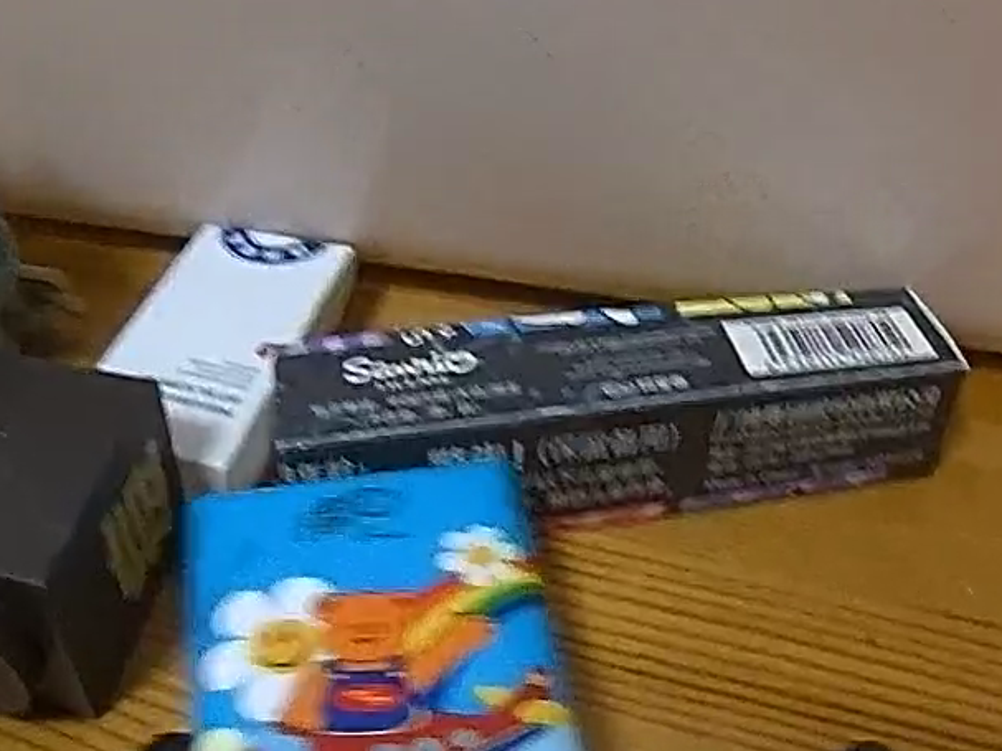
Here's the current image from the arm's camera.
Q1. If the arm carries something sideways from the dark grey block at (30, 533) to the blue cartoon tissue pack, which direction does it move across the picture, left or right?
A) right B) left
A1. A) right

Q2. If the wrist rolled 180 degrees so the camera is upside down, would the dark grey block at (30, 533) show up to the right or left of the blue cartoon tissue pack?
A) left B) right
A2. B) right

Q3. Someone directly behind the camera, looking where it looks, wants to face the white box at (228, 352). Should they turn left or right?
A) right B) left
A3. B) left

